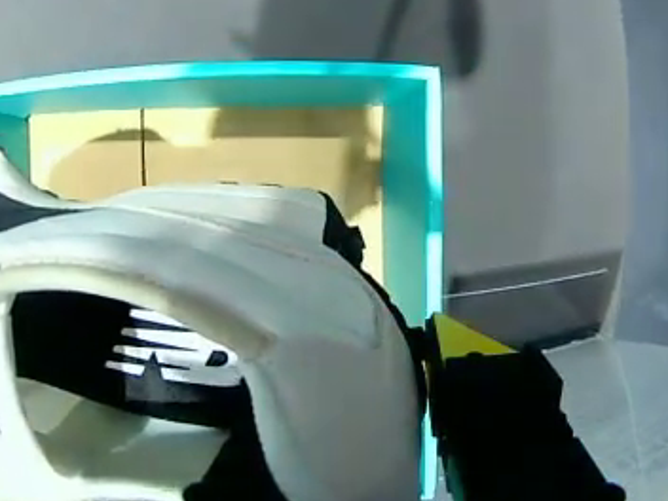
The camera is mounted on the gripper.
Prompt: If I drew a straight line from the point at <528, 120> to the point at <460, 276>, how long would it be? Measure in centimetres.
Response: They're about 16 cm apart.

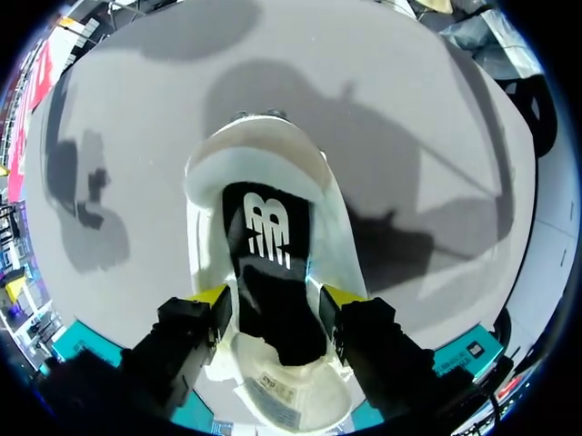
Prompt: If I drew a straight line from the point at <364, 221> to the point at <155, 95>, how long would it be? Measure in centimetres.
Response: They're about 26 cm apart.

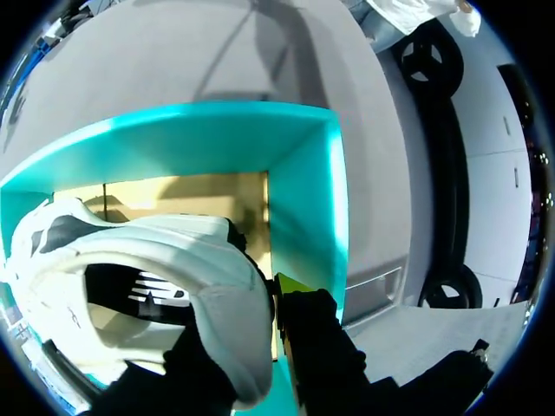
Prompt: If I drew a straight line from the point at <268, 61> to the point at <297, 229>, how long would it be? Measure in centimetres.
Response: They're about 25 cm apart.

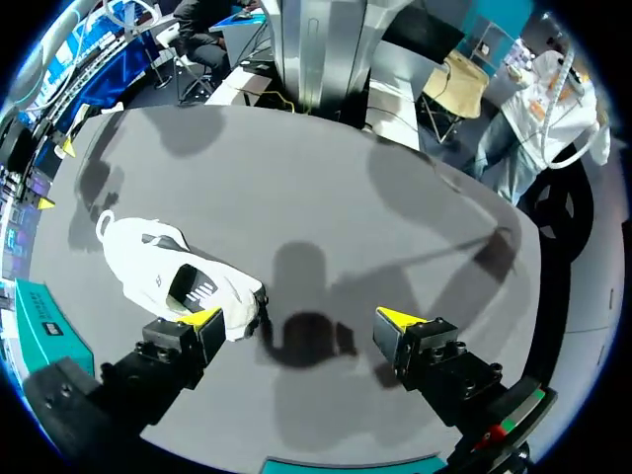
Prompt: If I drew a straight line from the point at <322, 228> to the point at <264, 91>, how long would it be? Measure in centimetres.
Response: They're about 68 cm apart.

